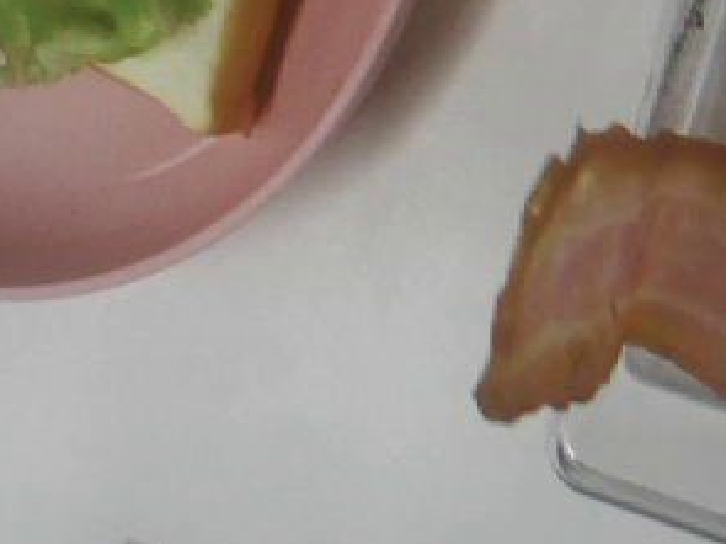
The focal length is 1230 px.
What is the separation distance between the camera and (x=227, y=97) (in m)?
0.26

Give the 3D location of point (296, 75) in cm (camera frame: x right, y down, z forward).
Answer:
(-1.4, -4.2, 26.4)

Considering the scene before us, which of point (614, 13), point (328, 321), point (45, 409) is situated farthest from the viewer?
point (45, 409)

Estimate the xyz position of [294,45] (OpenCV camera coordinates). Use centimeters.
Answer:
(-1.4, -4.8, 26.4)

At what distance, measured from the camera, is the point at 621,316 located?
0.20 metres

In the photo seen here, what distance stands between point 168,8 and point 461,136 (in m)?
0.07

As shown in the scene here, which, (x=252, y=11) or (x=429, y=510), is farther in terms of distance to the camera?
(x=429, y=510)

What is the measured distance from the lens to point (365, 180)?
0.27 m

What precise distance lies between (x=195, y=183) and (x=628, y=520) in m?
0.12

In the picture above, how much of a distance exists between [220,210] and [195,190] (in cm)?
1.9

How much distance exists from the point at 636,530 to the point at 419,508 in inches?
1.97

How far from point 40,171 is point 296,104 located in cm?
6.6

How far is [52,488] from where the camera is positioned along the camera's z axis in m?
0.31

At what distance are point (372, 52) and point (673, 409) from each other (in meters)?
0.10

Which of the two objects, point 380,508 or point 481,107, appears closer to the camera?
point 481,107

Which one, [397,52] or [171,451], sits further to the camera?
[171,451]

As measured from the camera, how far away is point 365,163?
272 millimetres

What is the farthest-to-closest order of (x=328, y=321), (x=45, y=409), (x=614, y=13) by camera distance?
1. (x=45, y=409)
2. (x=328, y=321)
3. (x=614, y=13)

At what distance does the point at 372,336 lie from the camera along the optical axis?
279 millimetres

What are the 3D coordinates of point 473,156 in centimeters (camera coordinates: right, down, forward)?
(2.4, -2.5, 26.3)

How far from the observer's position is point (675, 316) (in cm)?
23.7

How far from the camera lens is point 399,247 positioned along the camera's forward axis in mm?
273

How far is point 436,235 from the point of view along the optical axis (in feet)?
0.88
